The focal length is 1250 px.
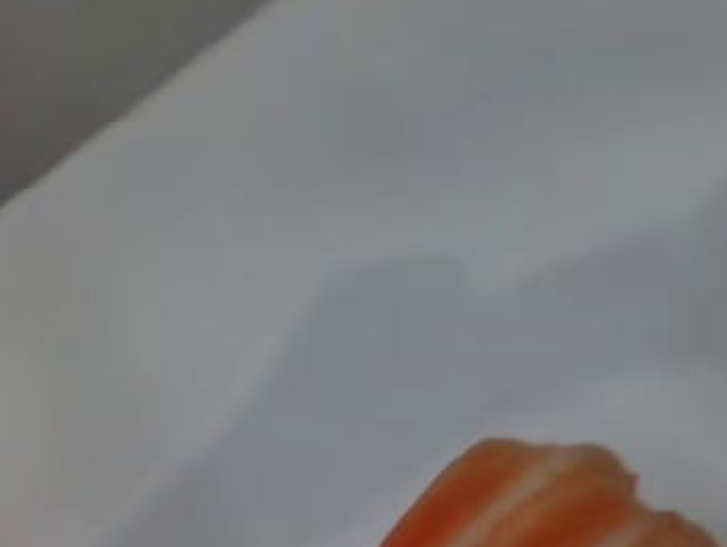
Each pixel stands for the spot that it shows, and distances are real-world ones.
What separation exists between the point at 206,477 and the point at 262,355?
0.060 meters

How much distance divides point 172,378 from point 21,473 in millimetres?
73

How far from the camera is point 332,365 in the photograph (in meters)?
0.490

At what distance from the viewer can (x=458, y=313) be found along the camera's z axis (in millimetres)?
474

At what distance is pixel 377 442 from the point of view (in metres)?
0.446

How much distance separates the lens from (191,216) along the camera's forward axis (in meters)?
0.632

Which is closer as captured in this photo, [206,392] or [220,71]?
[206,392]

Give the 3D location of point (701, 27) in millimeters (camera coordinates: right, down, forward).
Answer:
(144, -105, 523)

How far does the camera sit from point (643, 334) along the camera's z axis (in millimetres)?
417

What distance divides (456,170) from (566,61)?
0.244 feet

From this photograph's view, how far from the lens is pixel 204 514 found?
466 millimetres

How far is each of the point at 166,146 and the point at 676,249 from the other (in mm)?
349

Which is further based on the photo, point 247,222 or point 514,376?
point 247,222

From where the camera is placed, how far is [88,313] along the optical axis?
613 mm

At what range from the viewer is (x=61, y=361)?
59.5 cm

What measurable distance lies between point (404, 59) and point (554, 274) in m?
0.211

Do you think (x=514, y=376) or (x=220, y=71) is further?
(x=220, y=71)

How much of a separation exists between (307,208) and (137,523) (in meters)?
0.167

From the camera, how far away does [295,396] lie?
0.488 meters

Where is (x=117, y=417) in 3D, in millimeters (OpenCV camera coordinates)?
(-101, 60, 540)

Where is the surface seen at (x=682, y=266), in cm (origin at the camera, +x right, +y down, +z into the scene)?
(11.1, -0.2, 43.0)
